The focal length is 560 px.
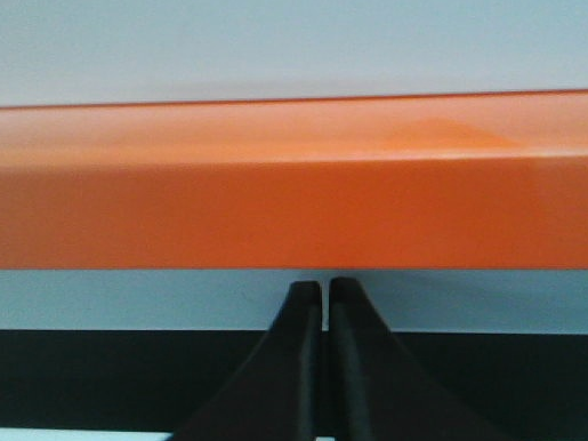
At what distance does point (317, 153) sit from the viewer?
0.089 m

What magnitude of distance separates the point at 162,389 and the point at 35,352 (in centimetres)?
4.0

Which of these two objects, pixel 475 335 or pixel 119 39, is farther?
pixel 475 335

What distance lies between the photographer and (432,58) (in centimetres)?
9.6

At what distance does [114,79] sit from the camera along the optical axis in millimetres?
108

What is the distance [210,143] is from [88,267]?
31mm

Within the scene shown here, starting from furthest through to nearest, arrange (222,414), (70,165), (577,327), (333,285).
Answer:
(577,327) > (333,285) > (70,165) > (222,414)

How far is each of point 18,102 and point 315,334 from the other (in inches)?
2.82

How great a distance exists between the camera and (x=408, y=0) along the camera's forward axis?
93mm

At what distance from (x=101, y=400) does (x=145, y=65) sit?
0.124 meters

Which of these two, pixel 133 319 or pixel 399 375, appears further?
pixel 133 319

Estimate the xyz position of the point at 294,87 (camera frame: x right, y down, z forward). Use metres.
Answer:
(0.000, -0.025, 0.106)

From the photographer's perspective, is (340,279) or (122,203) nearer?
(122,203)

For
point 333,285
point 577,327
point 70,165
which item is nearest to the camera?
point 70,165

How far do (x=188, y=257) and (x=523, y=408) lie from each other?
12.2cm

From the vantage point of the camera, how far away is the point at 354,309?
0.331ft

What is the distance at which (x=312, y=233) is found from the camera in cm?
9.4

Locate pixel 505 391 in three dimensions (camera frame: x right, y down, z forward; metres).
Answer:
(0.062, 0.050, 0.168)

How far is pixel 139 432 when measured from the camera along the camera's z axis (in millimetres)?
189

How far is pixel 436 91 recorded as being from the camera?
0.098 m

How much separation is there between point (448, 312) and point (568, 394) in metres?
0.051

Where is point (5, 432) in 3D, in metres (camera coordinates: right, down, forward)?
(-0.095, 0.069, 0.197)

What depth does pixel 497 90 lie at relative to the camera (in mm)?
97
